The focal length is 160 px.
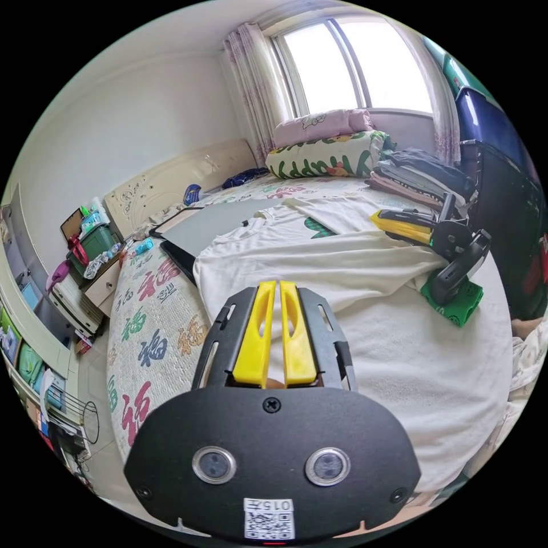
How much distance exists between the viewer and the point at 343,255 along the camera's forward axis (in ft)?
1.652

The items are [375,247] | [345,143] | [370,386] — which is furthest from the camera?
[345,143]

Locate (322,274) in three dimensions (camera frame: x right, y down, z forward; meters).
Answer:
(0.143, -0.014, 0.484)

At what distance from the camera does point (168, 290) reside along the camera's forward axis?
711mm

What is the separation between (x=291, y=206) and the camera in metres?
1.026

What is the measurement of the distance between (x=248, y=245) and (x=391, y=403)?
78.1cm

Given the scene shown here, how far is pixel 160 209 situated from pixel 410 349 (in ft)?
13.478

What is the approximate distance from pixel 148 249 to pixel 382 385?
86.94 inches

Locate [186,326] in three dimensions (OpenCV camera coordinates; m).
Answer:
(-0.318, 0.167, 0.503)

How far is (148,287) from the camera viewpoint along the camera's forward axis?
2.726 ft

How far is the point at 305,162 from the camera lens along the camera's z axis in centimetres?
189.1

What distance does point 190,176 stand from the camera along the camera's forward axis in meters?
2.972

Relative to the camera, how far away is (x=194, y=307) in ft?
1.835

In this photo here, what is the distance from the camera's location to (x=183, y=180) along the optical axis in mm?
2885

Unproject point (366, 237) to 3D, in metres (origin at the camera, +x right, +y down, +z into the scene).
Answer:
(0.350, -0.163, 0.552)

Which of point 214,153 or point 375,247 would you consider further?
point 214,153

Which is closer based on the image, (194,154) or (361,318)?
(361,318)

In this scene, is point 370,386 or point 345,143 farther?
point 345,143

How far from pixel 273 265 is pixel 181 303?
1.385ft

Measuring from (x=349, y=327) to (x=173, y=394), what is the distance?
1.683 feet

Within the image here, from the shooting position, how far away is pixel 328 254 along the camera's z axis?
0.534 metres

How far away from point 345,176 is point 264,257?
6.234ft

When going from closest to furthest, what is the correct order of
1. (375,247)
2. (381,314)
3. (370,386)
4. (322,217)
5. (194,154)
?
(370,386), (381,314), (375,247), (322,217), (194,154)
